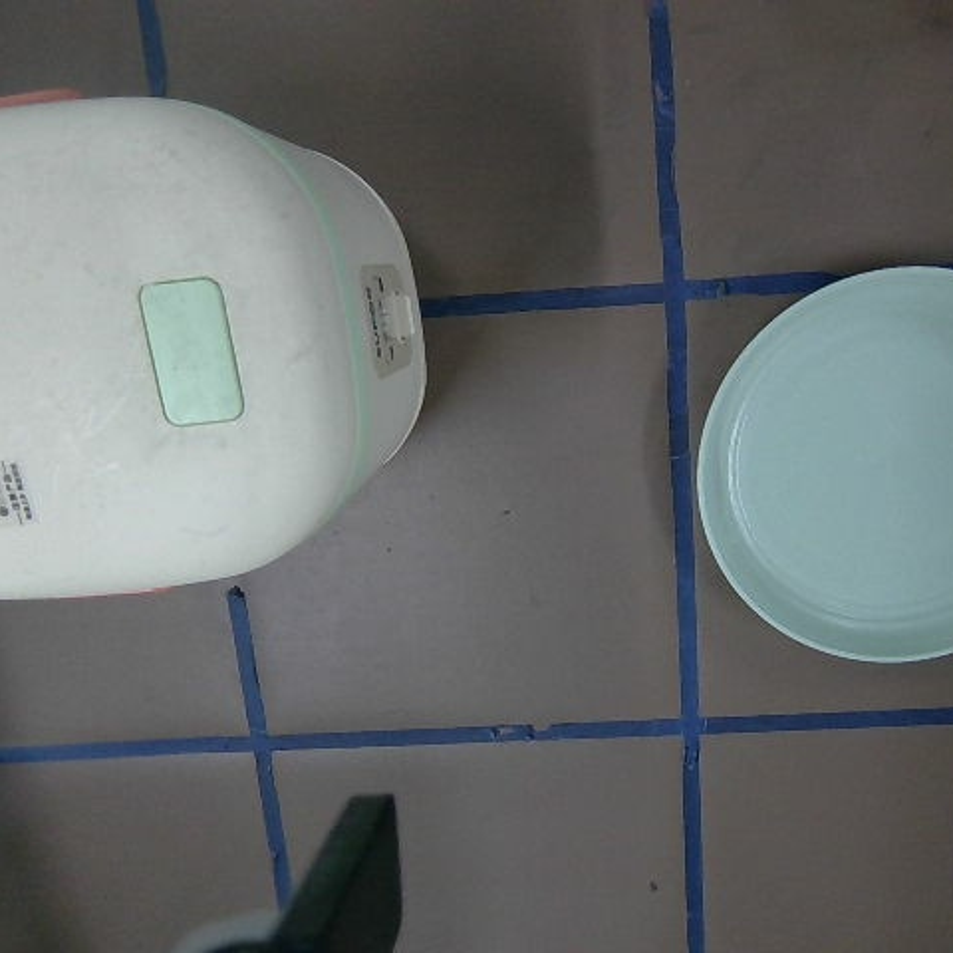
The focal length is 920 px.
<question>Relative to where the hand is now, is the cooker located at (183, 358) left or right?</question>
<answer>left</answer>
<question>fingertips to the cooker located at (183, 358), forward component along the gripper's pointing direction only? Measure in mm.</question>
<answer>around 138 mm</answer>
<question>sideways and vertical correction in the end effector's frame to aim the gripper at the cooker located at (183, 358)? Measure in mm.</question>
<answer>left 145 mm, then up 84 mm</answer>
